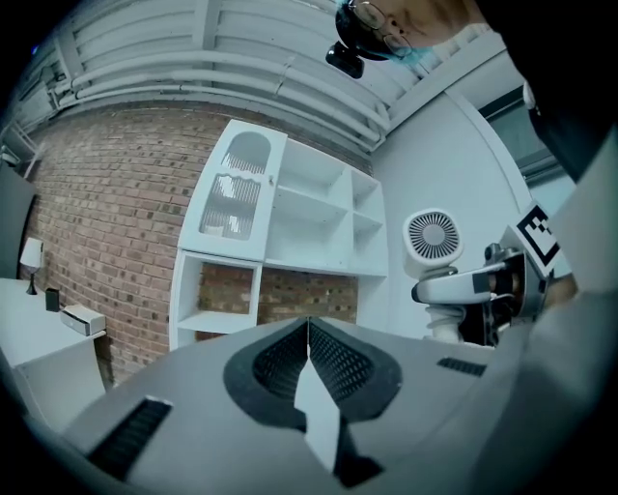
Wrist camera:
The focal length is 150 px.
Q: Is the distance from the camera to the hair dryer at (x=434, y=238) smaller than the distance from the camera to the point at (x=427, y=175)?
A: Yes.
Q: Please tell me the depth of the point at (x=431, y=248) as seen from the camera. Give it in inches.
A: 5.5
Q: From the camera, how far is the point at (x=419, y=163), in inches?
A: 37.6
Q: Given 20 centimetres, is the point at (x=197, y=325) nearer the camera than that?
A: No.
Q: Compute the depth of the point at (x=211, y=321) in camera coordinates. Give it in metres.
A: 0.459
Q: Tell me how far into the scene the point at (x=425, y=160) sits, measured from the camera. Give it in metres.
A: 0.905
